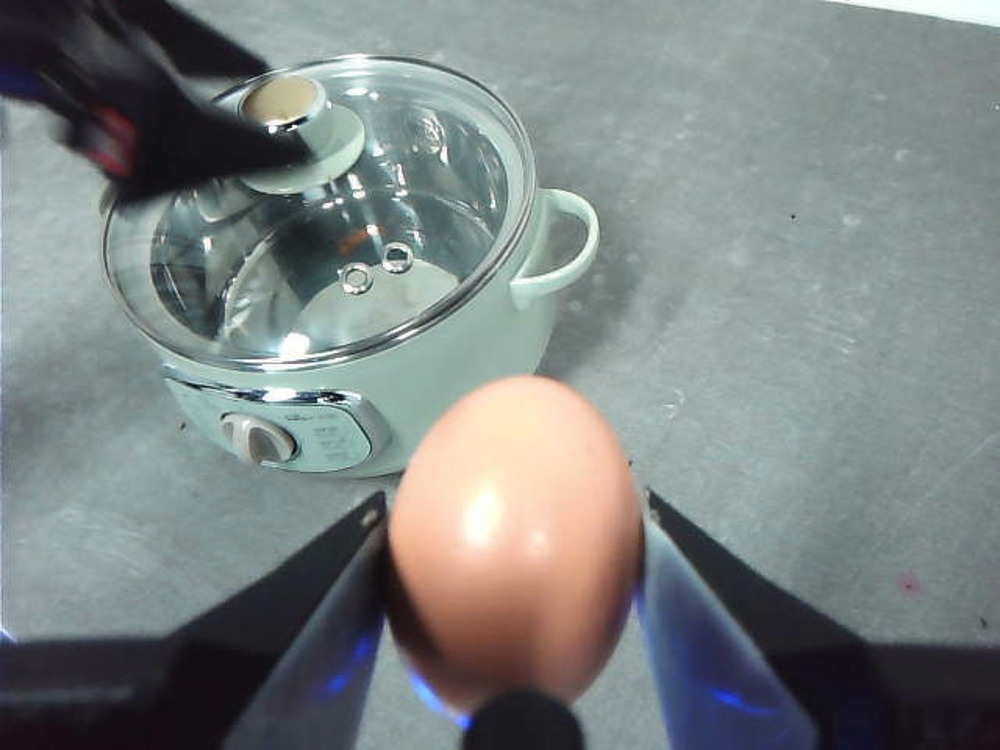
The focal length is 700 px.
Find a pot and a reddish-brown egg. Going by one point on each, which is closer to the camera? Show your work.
Pot: at (469, 352), depth ~ 36.1 cm
Reddish-brown egg: at (517, 539), depth ~ 9.9 cm
Comparison: 9.9 < 36.1
Closer: reddish-brown egg
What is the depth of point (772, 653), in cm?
7.8
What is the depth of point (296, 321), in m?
0.488
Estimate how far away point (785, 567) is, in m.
0.385
